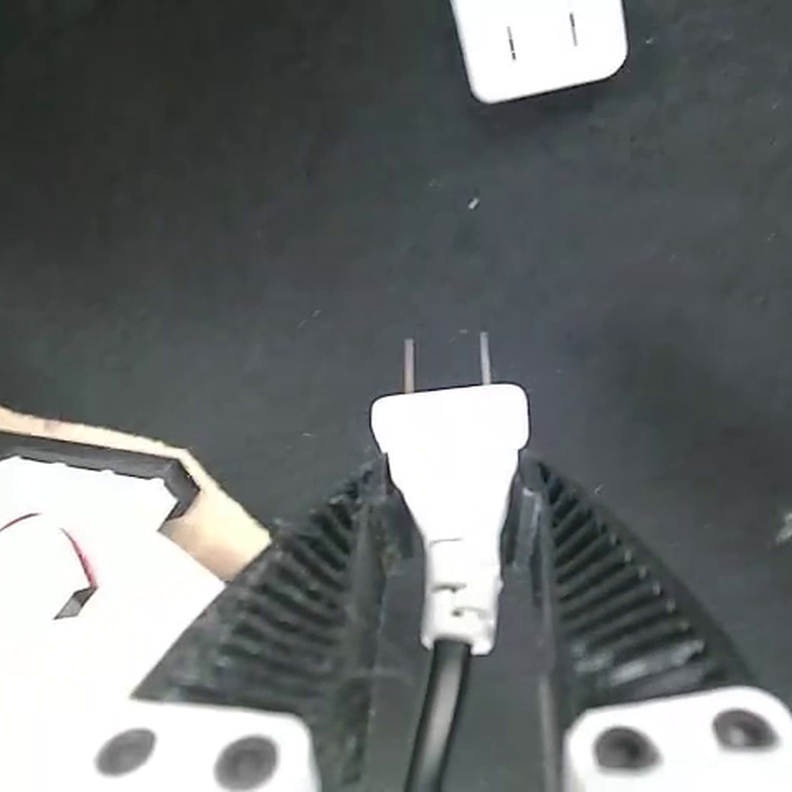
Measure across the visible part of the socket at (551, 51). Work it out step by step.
Actual span ≈ 3.2 cm
Edge pixels: (462, 51), (627, 51)
Apparent span = 627 - 462 = 165 px
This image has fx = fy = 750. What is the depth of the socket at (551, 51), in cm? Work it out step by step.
Depth = focal length · actual span / apparent span = 750 · 3.2 / 165 = 14.5 cm
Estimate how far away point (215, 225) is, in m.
0.186
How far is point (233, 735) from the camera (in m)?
0.073
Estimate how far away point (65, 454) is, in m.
0.215
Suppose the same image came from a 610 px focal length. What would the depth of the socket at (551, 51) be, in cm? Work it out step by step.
Depth = focal length · actual span / apparent span = 610 · 3.2 / 165 = 11.8 cm
